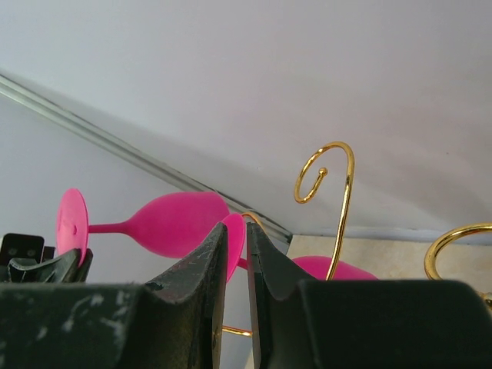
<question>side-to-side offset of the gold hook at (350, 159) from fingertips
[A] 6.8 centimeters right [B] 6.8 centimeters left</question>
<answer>A</answer>
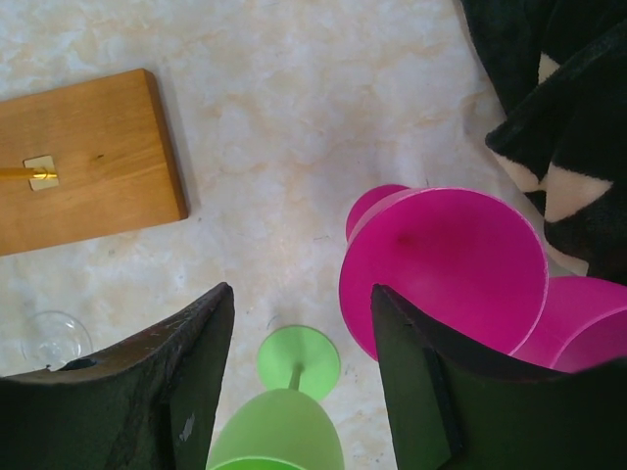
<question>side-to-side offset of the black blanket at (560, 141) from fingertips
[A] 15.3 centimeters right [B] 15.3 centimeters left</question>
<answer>A</answer>
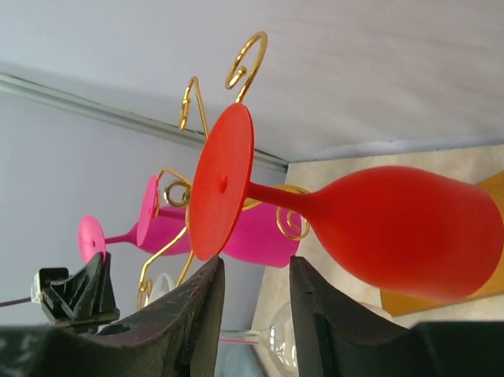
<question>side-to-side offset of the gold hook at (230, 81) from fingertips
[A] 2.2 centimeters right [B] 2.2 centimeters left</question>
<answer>B</answer>
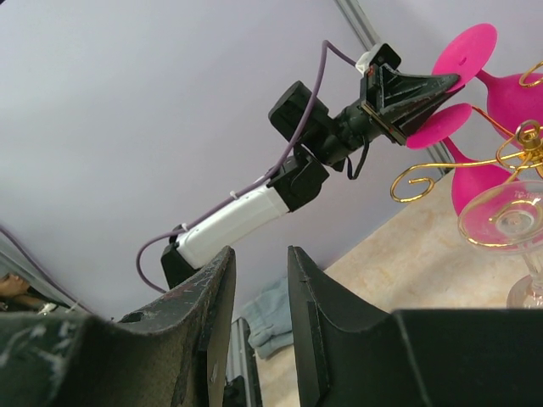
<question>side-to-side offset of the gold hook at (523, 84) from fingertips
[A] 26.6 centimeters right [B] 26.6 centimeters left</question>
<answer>A</answer>
